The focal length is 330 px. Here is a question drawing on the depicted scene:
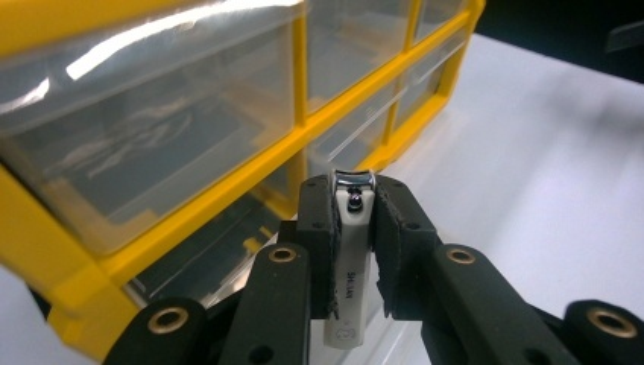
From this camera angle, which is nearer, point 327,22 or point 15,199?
point 15,199

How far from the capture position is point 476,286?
0.06 meters

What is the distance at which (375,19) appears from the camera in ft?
0.66

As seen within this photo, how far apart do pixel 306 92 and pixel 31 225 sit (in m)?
0.13

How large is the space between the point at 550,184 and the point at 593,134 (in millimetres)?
121

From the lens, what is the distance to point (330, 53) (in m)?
0.18

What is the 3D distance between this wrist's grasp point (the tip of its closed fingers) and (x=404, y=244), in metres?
0.04

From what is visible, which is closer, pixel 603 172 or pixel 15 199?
pixel 15 199

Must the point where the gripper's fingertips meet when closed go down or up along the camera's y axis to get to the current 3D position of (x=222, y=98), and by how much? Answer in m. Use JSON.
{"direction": "up", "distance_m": 0.043}

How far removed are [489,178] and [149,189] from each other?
0.32 metres

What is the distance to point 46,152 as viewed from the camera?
3.78 inches

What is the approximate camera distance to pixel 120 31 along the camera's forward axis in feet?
0.31

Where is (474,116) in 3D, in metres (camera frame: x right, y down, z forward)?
(0.189, -0.083, 0.408)

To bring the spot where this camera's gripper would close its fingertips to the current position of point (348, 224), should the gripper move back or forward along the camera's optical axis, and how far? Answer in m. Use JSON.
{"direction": "back", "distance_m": 0.018}

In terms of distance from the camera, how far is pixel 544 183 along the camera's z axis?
336 mm

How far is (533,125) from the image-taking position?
39.9 centimetres

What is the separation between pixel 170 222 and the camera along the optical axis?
14.6cm

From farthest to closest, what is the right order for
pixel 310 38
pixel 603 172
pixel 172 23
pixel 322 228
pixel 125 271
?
pixel 603 172
pixel 310 38
pixel 125 271
pixel 172 23
pixel 322 228

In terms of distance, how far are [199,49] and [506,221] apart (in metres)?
0.30

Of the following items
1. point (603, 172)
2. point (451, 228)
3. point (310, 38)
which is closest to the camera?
point (310, 38)

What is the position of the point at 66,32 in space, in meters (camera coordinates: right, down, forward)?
(-0.067, -0.039, 0.085)

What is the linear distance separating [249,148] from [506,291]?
0.13 meters

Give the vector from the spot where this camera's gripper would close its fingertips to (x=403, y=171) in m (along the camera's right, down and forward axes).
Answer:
(0.074, -0.020, 0.229)

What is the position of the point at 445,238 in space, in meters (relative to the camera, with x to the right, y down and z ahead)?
(0.108, 0.048, 0.289)

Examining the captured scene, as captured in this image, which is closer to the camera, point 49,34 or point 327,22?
point 49,34

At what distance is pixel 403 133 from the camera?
34.5 centimetres

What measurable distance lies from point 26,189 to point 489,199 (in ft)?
1.10
